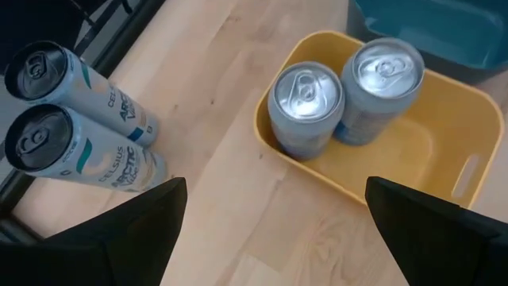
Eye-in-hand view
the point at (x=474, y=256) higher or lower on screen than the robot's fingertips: Lower.
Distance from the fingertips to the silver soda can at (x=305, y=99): 11.4 centimeters.
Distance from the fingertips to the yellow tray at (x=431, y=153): 27.4 centimeters.
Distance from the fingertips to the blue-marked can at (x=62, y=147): 17.1 centimeters.
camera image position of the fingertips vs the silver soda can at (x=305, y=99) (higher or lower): Lower.
